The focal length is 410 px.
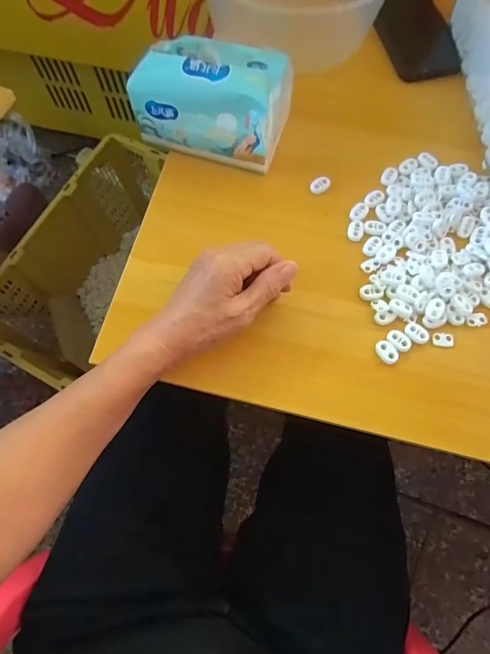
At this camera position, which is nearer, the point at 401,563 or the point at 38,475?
the point at 38,475

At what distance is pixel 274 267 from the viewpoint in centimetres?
34.1

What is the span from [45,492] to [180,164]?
33.3 cm

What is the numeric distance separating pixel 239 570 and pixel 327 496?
13.4 centimetres

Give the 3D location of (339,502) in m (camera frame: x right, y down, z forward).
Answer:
(0.110, 0.205, 0.476)

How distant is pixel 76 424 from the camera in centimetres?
29.7

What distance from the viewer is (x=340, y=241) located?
409mm

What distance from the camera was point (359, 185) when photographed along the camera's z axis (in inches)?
17.07

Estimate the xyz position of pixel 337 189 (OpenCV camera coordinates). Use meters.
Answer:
(0.097, -0.143, 0.427)

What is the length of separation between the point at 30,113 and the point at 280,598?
1.10 meters

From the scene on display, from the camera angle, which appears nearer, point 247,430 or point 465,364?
point 465,364

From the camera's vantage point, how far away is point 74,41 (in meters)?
1.06

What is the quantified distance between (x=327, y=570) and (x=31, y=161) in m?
1.08

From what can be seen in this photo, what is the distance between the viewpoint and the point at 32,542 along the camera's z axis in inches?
11.63

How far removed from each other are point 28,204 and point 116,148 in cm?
25.3

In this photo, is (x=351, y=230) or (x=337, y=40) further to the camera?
(x=337, y=40)

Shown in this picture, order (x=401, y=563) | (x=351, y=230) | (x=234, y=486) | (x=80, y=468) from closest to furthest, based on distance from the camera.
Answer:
(x=80, y=468) → (x=351, y=230) → (x=401, y=563) → (x=234, y=486)

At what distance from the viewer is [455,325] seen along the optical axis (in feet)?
1.24

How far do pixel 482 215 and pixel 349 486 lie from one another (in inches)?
12.87

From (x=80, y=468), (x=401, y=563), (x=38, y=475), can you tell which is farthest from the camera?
(x=401, y=563)

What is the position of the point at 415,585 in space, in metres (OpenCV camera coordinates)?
(0.317, 0.481, 0.760)

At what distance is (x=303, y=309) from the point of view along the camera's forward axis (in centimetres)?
38.6

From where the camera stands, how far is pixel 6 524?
0.886 feet
